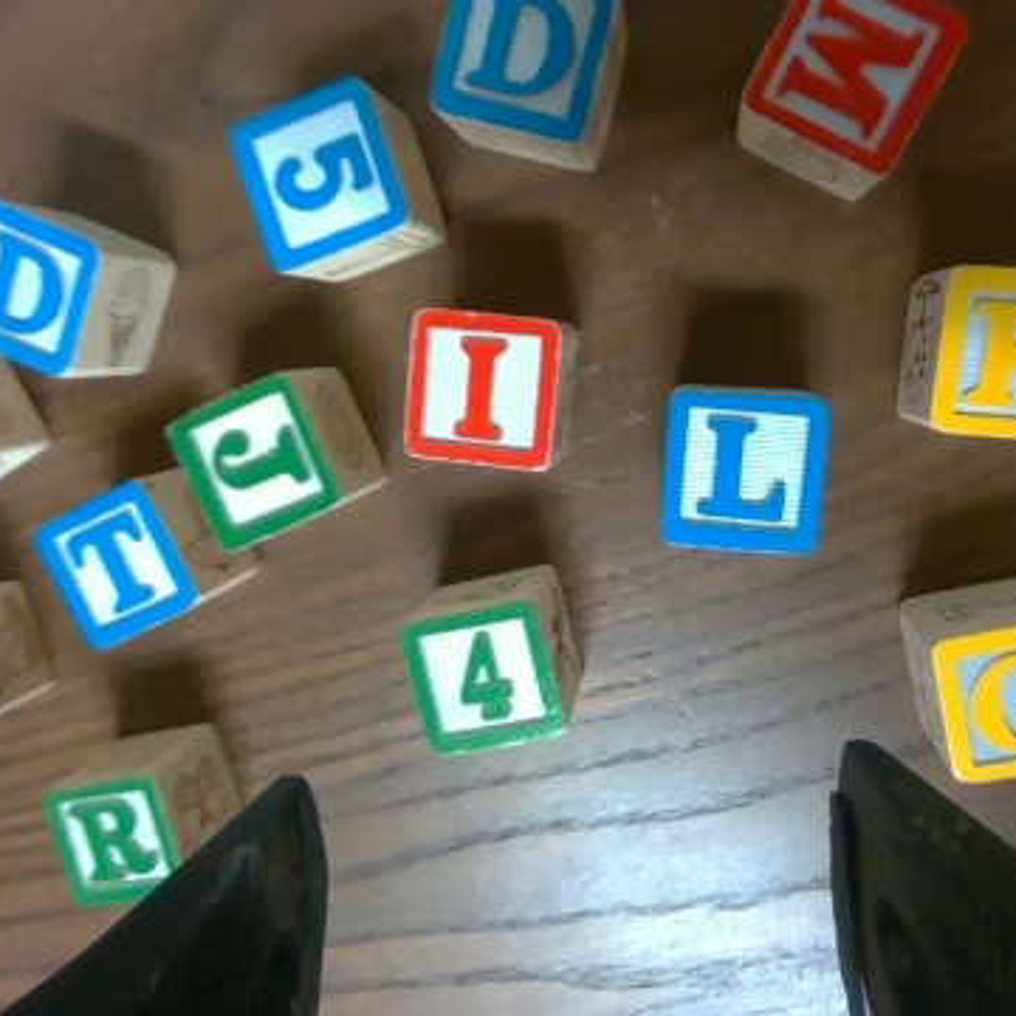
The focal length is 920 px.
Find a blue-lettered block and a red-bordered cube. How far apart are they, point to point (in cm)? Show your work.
Blue-lettered block: at (746, 436), depth ≈ 17.4 cm
Red-bordered cube: at (489, 379), depth ≈ 18.0 cm
Gap across the image ≈ 5.0 cm
Depth gap = 18.0 − 17.4 = 0.6 cm
Straight-line distance = √(gap across the image² + depth gap²) = √(5.0² + 0.6²) = 5.0 cm
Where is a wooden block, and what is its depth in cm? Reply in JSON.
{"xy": [1003, 647], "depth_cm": 17.3}
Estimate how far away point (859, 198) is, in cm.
19.1
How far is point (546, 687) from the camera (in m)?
0.189
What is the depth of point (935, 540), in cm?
20.2
